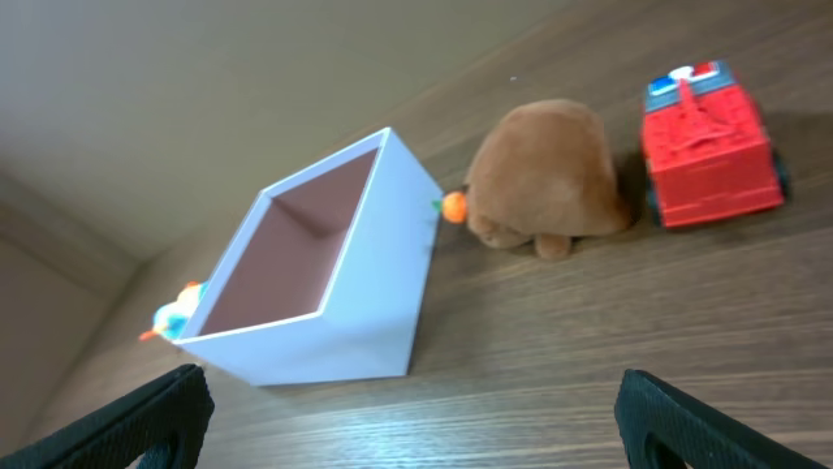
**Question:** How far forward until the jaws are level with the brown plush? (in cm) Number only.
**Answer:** 17.5

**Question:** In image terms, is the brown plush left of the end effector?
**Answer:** no

